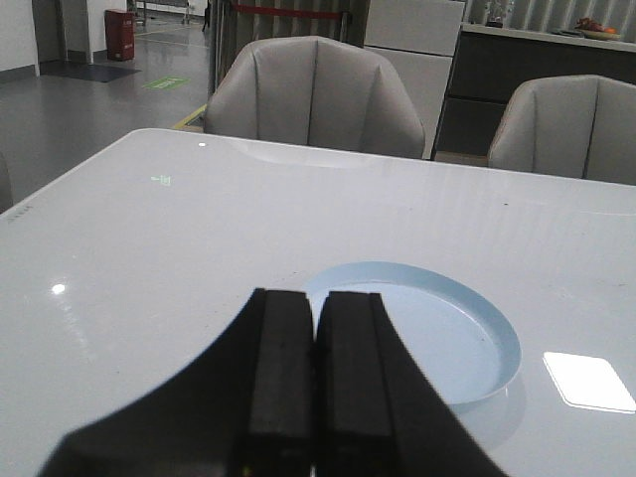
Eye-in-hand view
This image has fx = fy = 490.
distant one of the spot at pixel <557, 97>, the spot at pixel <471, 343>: the spot at pixel <557, 97>
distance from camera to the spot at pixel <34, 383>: 32.6 centimetres
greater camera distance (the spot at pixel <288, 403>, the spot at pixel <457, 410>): the spot at pixel <457, 410>
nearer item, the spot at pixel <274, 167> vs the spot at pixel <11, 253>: the spot at pixel <11, 253>
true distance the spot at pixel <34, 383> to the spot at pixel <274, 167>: 51.2 centimetres
